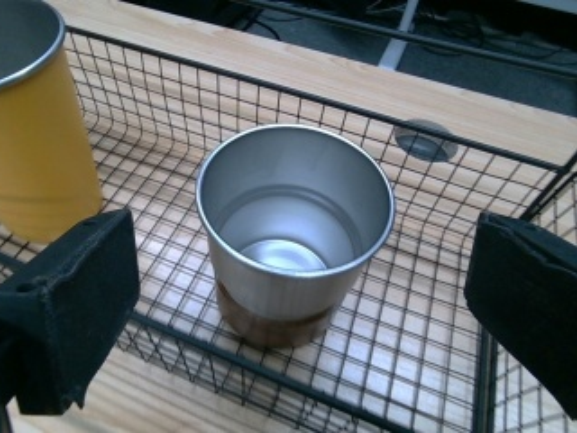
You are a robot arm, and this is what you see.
Check if point column 271, row 294 is closer to camera than the steel cup at pixel column 296, row 246. Yes or no? Yes.
How far is point column 78, row 74 from me, looking through this camera? No need to be exact. Tell me briefly. Somewhere near 13 inches.
In terms of depth, which comes first from the camera: point column 112, row 132 or point column 559, row 89? Tell me briefly. Point column 112, row 132 is closest.
Distance of point column 107, row 157 from the lens? No need to be exact. Tell me briefly. Depth: 11 inches.
